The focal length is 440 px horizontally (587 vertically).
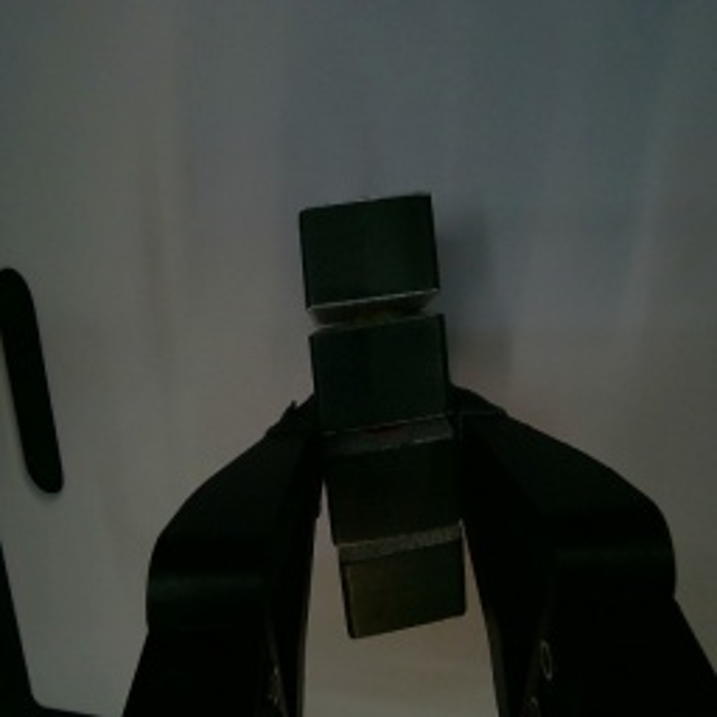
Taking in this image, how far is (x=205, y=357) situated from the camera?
18.0 cm

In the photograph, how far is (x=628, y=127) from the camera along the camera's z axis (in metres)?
0.138

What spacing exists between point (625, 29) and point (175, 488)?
213 millimetres

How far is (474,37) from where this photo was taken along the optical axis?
5.58 inches

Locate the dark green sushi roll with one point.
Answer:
(373, 312)

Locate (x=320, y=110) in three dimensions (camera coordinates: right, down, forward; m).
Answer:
(-0.014, -0.066, 0.155)

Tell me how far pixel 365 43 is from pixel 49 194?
139 mm

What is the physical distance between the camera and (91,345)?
7.49 inches

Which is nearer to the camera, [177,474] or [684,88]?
[684,88]

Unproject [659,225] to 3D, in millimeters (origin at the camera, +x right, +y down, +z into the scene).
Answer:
(97, -33, 141)

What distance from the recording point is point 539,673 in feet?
0.264

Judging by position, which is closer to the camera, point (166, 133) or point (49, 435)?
point (166, 133)

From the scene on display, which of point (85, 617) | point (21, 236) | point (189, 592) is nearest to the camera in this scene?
point (189, 592)

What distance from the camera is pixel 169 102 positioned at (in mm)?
165

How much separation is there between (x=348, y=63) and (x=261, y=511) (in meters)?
0.120

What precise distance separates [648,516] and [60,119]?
0.218 metres

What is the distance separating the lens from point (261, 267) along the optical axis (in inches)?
6.65

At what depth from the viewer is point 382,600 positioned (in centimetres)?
11.0
